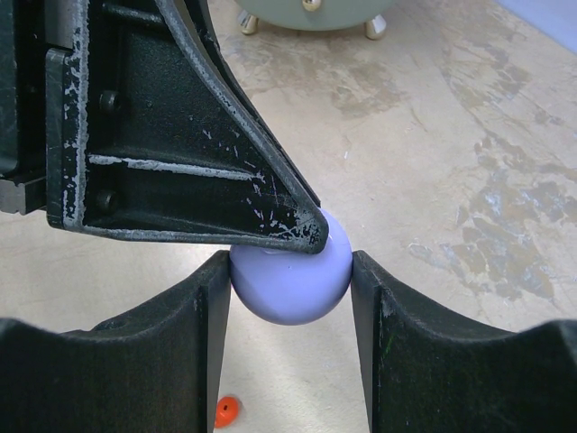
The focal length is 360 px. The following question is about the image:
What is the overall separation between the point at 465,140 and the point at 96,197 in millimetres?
343

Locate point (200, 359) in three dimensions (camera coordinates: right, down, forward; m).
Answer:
(-0.025, 0.037, 0.096)

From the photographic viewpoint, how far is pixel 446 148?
0.344m

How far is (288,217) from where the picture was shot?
4.76 inches

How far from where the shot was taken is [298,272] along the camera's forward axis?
131 mm

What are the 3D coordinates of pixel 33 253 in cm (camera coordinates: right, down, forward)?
(-21.5, 2.6, 28.8)

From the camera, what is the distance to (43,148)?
0.100m

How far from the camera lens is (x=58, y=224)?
0.334 ft

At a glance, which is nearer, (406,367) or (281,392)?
(406,367)

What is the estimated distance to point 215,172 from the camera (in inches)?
4.39

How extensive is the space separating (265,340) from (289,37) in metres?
0.354

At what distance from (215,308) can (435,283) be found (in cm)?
21.5

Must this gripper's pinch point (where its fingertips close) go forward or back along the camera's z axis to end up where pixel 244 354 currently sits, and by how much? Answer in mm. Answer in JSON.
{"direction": "forward", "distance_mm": 102}

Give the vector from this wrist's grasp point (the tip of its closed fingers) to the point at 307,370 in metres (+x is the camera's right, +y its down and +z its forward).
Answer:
(0.010, 0.088, 0.097)

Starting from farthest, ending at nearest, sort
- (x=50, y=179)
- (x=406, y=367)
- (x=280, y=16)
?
1. (x=280, y=16)
2. (x=50, y=179)
3. (x=406, y=367)

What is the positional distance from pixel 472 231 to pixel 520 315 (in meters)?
0.074

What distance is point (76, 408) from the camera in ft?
0.156

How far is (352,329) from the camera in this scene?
26.0 cm

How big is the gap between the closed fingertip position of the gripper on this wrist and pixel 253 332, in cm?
13.1

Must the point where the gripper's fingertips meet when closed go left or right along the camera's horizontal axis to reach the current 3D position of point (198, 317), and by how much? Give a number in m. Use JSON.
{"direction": "left", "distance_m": 0.024}

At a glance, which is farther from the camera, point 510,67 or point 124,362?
point 510,67

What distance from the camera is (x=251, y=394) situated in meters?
0.239

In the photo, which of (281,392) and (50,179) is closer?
(50,179)

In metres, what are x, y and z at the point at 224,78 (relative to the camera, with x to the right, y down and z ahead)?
(-0.026, -0.053, 0.131)

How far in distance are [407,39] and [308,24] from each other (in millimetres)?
126

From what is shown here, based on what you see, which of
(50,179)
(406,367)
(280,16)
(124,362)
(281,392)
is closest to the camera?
(124,362)

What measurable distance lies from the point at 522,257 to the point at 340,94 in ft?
0.770
